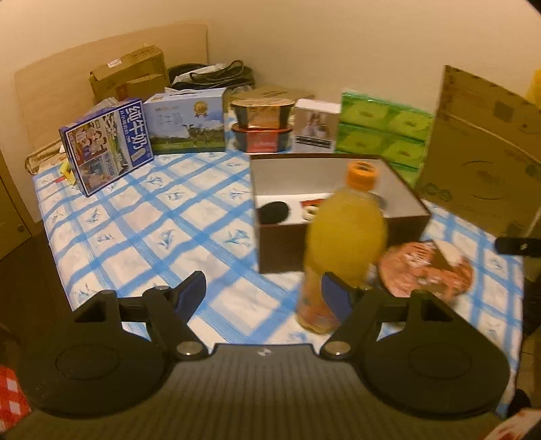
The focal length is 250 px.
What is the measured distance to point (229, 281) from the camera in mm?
438

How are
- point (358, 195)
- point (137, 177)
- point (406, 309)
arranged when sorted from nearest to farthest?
1. point (406, 309)
2. point (358, 195)
3. point (137, 177)

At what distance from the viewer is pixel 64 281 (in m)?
0.414

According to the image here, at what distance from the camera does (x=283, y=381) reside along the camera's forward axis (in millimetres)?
47

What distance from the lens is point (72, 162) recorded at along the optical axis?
1.840 ft

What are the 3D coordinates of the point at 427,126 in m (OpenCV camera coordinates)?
(0.442, -0.239, 0.550)

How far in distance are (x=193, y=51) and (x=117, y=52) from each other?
58.0 centimetres

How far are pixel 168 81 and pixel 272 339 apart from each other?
1.463m

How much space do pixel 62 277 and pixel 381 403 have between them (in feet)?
2.037

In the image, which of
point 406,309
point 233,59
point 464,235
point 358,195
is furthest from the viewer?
point 233,59

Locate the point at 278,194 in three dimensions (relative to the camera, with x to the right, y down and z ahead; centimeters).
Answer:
(3.7, -5.1, 63.9)

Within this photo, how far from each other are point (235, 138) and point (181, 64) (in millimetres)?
1019

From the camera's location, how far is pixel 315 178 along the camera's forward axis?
24.28 inches

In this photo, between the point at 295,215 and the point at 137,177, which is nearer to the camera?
the point at 295,215

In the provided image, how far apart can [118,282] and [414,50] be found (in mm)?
1346

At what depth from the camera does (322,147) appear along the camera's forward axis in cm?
72.9

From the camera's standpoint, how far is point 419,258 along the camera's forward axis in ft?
1.204

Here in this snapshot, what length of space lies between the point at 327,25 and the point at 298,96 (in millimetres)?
435

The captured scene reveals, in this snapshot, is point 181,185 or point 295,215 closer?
point 295,215

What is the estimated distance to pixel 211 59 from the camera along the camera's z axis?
157.7 centimetres

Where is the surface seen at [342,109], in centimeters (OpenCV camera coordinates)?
(21.1, -28.3, 61.5)

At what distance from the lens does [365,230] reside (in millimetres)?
243

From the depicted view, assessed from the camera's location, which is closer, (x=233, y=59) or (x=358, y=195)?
(x=358, y=195)
